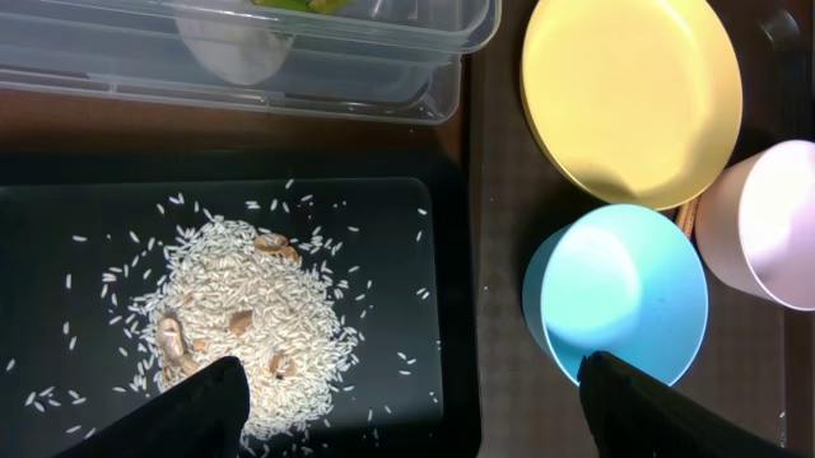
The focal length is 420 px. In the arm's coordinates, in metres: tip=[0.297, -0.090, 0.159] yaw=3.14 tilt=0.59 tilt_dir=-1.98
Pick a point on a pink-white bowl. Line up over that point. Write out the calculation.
Pink-white bowl: pixel (757, 205)
Spot straight below the gripper: (340, 304)
Offset right in the picture: about 0.320 m
Offset up in the picture: about 0.071 m
Picture right, in the arm's axes = (cos(yaw), sin(yaw)) = (cos(3.14), sin(3.14)) = (-1.000, 0.002)
Picture up, in the arm's axes = (-sin(yaw), cos(yaw)) = (-0.002, -1.000)
Move = offset right * picture right + offset up * picture up = 0.320 * (-1.000, 0.002) + 0.071 * (-0.002, -1.000) = (-0.320, -0.070) m
Target = tip + move = (0.297, -0.090) + (-0.320, -0.070) = (-0.023, -0.160) m
Length of the move = sqrt((-0.320)^2 + (-0.070)^2) = 0.328 m
Already lined up (within 0.02 m)? 0.328 >= 0.02, so no
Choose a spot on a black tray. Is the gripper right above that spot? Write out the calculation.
Black tray: pixel (85, 195)
Spot straight below the gripper: (340, 304)
Offset right in the picture: about -0.139 m
Offset up in the picture: about 0.061 m
Picture right, in the arm's axes = (cos(yaw), sin(yaw)) = (cos(3.14), sin(3.14)) = (-1.000, 0.002)
Picture up, in the arm's axes = (-sin(yaw), cos(yaw)) = (-0.002, -1.000)
Move = offset right * picture right + offset up * picture up = -0.139 * (-1.000, 0.002) + 0.061 * (-0.002, -1.000) = (0.139, -0.061) m
Target = tip + move = (0.297, -0.090) + (0.139, -0.061) = (0.436, -0.151) m
Length of the move = sqrt(0.139^2 + (-0.061)^2) = 0.152 m
Lined up (within 0.02 m)? 0.152 >= 0.02, so no
